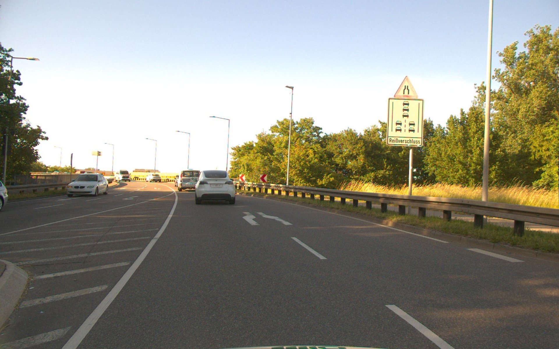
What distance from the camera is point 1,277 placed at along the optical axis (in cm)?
600

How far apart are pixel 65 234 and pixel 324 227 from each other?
22.3 feet

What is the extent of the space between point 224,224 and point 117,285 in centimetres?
760

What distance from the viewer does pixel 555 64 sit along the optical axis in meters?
62.2

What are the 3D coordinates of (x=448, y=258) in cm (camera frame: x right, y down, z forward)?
(297, 150, 851)

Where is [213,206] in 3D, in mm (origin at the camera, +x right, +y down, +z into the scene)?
(-3345, 1547, 22218)

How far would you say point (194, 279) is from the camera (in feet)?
22.5

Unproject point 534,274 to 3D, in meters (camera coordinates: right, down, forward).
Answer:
(3.81, 1.50, 7.14)

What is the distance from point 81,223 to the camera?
557 inches

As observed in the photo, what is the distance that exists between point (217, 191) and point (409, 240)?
1271 cm

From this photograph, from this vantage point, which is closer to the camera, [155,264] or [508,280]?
[508,280]

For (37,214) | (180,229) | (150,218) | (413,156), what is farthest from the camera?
(413,156)

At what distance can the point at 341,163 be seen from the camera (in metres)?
57.0

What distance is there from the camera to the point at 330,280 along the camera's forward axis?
265 inches

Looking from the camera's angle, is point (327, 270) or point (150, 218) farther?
point (150, 218)

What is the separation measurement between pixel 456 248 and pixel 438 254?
929 mm

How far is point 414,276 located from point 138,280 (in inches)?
159

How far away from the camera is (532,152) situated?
61245 millimetres

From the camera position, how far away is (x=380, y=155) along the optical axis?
195ft

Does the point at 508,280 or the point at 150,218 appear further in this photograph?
the point at 150,218

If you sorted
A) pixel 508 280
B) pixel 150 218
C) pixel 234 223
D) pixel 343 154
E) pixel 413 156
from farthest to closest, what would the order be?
pixel 413 156 → pixel 343 154 → pixel 150 218 → pixel 234 223 → pixel 508 280

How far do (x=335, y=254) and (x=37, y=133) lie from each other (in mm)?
33920

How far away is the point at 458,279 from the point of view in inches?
267
